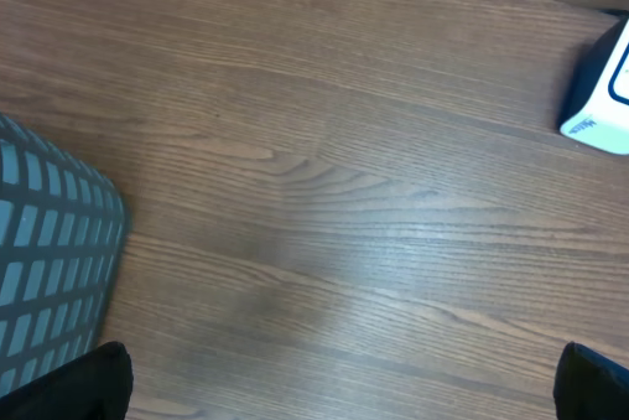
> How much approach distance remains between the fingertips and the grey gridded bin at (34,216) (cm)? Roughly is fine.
15 cm
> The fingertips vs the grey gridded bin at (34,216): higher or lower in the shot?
lower
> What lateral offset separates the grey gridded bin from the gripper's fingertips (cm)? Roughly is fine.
19 cm left
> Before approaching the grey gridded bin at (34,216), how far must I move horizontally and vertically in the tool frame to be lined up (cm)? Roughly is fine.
19 cm left, 3 cm down
